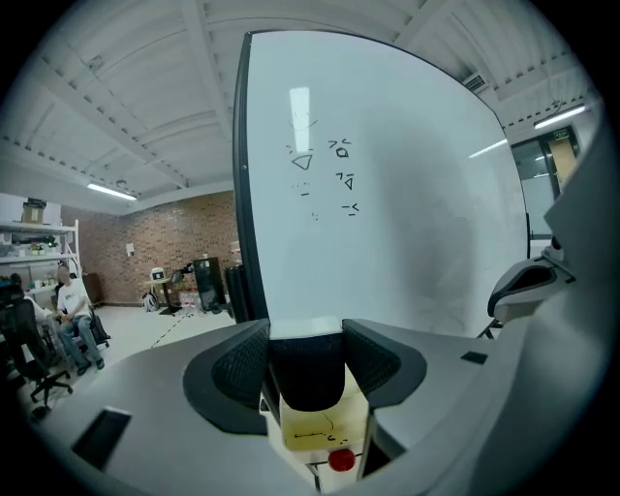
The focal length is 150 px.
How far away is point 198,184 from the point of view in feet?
9.33

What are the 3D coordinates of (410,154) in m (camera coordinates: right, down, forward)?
(0.161, -0.144, 0.181)

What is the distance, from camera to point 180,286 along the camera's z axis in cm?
226.4

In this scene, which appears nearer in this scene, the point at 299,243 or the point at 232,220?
the point at 299,243

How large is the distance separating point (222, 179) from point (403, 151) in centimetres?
374.3

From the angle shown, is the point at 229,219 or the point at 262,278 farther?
the point at 229,219

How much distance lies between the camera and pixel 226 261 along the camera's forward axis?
2840 mm

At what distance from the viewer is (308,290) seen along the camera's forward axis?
6.87 inches

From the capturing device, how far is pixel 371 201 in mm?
177

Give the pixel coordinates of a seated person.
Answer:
(68,310)

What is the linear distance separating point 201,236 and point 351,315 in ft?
11.49

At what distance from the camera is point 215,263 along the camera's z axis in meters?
2.64

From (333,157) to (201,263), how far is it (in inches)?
120.58

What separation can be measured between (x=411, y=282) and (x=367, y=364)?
0.569ft

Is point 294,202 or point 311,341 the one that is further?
point 294,202

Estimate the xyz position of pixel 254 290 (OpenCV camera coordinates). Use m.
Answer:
(-0.064, 0.054, 0.164)

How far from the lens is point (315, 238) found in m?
0.17

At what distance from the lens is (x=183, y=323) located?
75.77 inches

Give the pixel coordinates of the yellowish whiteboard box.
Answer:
(325,436)

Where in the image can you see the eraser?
(306, 373)
